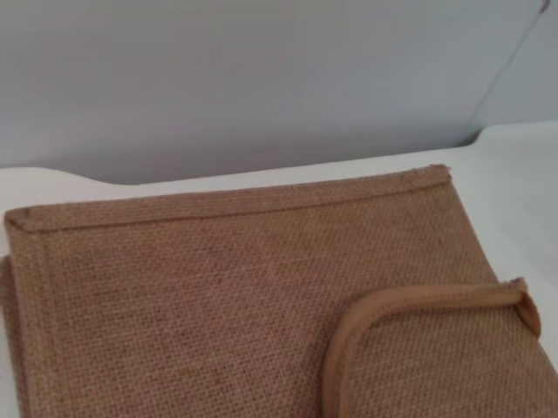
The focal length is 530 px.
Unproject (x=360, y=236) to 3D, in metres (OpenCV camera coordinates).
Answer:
(0.051, 0.015, 0.309)

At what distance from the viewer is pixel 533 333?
307 mm

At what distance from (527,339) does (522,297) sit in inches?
0.94

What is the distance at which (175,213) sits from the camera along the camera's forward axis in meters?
0.278

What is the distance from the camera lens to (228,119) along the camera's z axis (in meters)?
0.341

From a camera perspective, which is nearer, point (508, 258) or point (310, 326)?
point (310, 326)

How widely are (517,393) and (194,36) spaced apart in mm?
254

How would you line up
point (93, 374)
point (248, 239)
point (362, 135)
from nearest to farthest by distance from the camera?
point (93, 374) < point (248, 239) < point (362, 135)

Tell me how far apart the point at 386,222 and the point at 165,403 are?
0.548ft

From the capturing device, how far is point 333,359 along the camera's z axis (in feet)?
0.795

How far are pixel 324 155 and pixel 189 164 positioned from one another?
0.357ft

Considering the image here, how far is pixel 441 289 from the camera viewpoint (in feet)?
0.958

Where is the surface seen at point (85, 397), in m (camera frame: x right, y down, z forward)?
(-0.075, 0.075, 0.214)

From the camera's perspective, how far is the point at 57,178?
0.302 metres

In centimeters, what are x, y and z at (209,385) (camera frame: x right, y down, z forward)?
(-2.7, 7.6, 23.2)

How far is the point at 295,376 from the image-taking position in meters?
0.246

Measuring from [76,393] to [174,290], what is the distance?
63 millimetres

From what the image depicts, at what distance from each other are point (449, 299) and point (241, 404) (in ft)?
0.426

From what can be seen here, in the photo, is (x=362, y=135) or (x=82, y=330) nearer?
(x=82, y=330)

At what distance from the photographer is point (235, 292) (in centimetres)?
26.5

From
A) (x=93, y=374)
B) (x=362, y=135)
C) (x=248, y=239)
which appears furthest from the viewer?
(x=362, y=135)

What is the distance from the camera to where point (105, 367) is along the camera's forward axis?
8.83 inches
